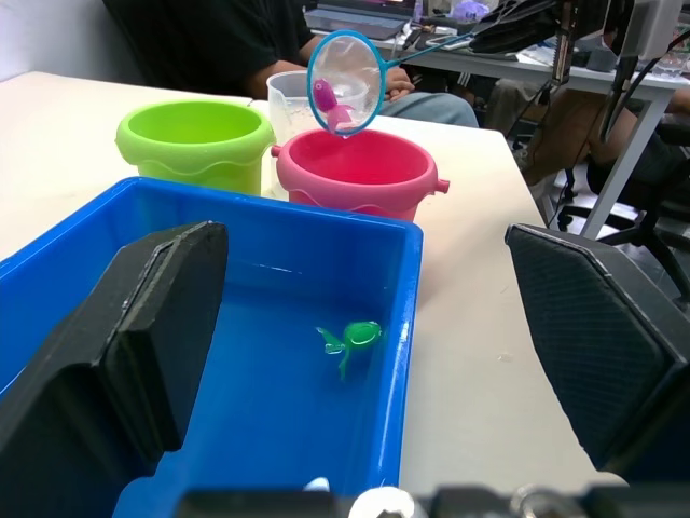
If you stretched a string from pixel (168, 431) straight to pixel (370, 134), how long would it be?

31.6 cm

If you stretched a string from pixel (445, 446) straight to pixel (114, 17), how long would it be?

99.2 cm

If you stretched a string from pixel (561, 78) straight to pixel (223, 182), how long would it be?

29.1 cm

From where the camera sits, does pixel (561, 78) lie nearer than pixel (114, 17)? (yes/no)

yes

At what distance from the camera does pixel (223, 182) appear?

30.9 cm

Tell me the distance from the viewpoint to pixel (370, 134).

35.1 cm

